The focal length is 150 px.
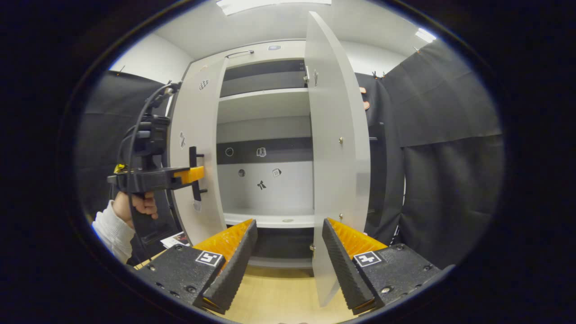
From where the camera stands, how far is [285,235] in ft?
1.879

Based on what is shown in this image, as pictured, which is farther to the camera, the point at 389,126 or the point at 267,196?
the point at 389,126

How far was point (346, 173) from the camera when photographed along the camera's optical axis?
0.447 ft

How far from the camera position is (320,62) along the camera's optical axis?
174mm

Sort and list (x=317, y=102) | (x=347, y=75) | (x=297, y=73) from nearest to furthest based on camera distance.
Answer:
1. (x=347, y=75)
2. (x=317, y=102)
3. (x=297, y=73)

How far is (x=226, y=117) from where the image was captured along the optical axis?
542 mm

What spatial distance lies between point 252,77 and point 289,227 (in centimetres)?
64.7

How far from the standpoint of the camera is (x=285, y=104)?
46.8 cm

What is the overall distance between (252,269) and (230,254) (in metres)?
0.614

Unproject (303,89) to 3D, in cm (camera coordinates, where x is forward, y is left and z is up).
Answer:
(37.1, -4.5, 25.6)

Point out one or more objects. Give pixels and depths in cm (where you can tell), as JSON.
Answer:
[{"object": "handle", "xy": [192, 157], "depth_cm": 26.5}, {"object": "wooden floor", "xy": [279, 297]}, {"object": "paper", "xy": [175, 239]}, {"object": "pale shoe cabinet", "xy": [265, 128], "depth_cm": 62.4}]

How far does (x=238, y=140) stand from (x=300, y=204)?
1.464ft

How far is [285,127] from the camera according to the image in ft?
2.016

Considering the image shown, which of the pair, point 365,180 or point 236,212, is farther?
point 236,212

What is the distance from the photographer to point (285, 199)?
64.1 centimetres

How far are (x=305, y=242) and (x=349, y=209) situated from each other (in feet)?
1.823

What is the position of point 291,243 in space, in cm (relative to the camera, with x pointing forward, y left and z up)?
(56.1, -1.3, -39.8)

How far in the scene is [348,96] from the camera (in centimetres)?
10.8
